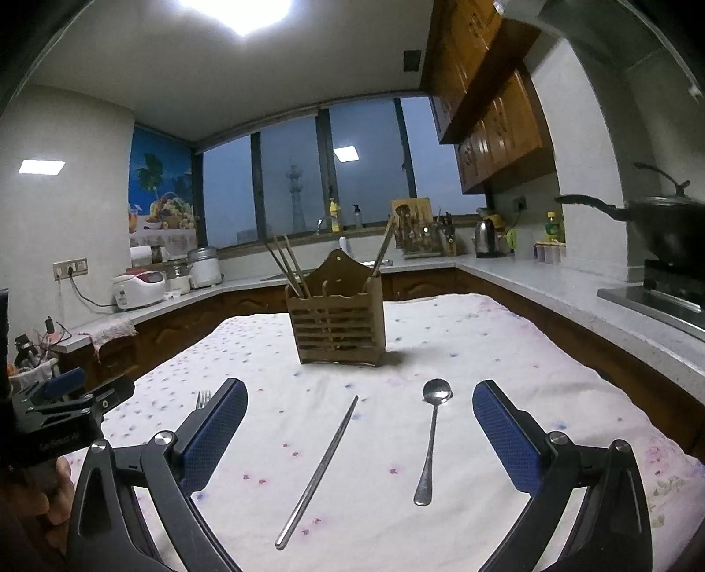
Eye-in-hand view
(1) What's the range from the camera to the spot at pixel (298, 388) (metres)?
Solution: 0.37
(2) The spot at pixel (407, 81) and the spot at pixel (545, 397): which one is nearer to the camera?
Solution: spot at pixel (545, 397)
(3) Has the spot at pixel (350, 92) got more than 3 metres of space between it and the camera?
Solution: no
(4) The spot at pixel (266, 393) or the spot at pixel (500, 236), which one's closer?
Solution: spot at pixel (266, 393)
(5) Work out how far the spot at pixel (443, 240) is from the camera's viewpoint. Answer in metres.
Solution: 1.78
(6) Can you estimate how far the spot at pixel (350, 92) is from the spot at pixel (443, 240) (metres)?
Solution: 1.51
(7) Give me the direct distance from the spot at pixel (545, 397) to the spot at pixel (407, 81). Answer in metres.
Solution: 2.39
